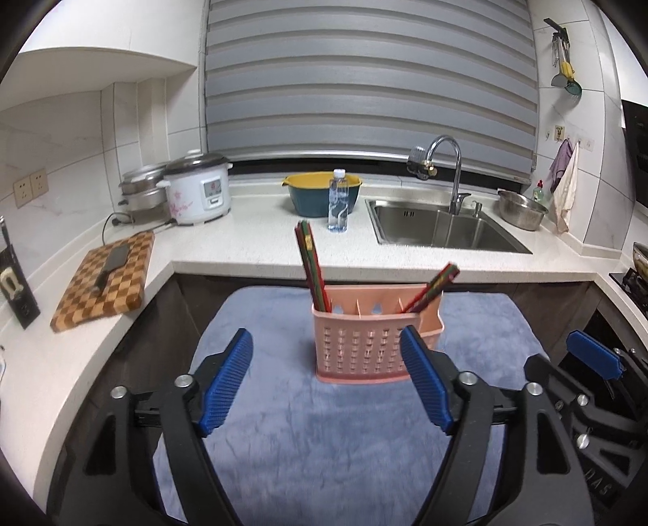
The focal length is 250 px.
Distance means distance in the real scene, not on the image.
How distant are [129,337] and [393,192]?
1.087m

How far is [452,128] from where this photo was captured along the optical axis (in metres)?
0.910

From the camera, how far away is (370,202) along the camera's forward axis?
1004 millimetres

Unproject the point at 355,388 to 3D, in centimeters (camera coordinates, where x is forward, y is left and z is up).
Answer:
(35.1, -4.8, -19.5)

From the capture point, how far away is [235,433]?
0.903ft

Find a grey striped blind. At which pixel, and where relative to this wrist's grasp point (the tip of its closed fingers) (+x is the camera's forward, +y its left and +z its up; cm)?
(364, 81), offset (70.9, -17.0, 80.3)

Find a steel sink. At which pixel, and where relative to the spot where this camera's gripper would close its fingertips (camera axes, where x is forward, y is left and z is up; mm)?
(445,226), offset (866, -532, 195)

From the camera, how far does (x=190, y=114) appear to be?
2.906ft

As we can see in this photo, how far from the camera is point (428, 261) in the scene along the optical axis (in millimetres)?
588

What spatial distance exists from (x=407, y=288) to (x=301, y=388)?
0.221 meters

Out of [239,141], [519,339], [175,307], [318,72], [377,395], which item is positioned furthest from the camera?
[239,141]

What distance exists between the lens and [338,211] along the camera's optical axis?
70.7 centimetres

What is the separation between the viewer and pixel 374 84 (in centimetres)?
84.5

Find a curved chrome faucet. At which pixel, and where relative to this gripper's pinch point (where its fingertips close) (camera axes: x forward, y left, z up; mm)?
(457, 177), offset (736, -540, 384)

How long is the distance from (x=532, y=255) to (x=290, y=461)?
2.949 ft

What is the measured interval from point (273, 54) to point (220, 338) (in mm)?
1103

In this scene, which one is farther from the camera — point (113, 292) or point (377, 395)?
point (113, 292)

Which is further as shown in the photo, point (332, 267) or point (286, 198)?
point (286, 198)

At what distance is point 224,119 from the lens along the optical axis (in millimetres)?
937

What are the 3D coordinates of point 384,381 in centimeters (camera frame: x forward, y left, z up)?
(35.7, -9.6, -18.9)
